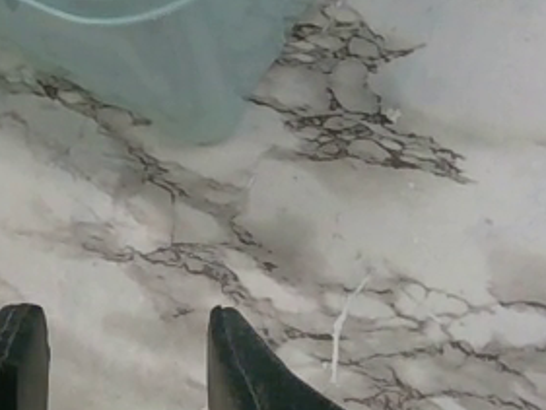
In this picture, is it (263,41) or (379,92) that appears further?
(379,92)

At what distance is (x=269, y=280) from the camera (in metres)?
0.31

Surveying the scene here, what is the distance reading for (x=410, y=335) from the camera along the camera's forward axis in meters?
0.30

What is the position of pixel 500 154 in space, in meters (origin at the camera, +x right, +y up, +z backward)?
(0.081, 0.018, -0.320)

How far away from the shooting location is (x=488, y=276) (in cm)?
30.6

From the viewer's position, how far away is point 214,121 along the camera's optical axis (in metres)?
0.31

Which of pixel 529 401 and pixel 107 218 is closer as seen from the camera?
pixel 529 401

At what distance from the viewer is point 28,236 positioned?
12.82 inches

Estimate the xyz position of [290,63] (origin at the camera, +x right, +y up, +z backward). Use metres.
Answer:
(0.006, 0.056, -0.341)

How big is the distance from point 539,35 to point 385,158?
0.07 meters

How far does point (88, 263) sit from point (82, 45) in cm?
9.6

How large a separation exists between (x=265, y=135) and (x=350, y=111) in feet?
0.11

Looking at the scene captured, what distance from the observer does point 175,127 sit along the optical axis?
318 mm

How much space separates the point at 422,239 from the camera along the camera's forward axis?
0.31 meters

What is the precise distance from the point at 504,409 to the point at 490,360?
0.02 metres

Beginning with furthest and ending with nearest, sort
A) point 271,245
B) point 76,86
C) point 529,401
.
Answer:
point 76,86
point 271,245
point 529,401

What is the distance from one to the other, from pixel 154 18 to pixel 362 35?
0.528ft

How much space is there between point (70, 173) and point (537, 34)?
0.19 m

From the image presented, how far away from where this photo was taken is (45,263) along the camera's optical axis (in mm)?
321

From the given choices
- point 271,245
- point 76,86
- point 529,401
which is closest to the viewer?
point 529,401

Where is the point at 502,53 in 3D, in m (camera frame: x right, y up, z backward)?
(0.085, 0.057, -0.334)

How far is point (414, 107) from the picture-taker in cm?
33.0
